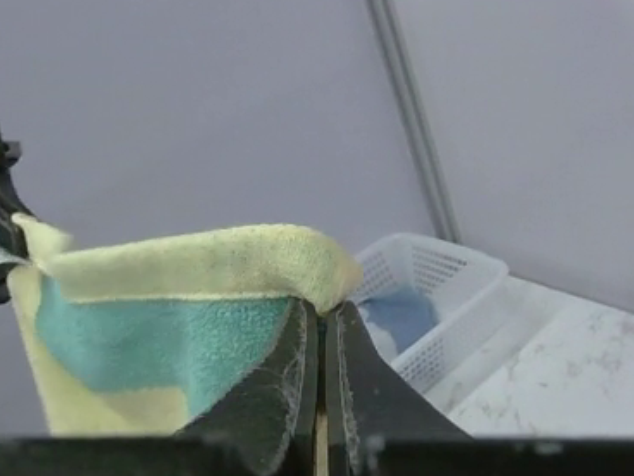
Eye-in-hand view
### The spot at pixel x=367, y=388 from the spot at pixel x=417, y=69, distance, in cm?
97.7 cm

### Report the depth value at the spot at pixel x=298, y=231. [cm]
14.2 cm

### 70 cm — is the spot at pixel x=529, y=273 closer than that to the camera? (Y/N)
N

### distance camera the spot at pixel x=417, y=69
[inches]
40.2 in

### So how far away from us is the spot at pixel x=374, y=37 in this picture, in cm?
102.0 cm

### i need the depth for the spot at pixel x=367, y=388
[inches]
3.7 in

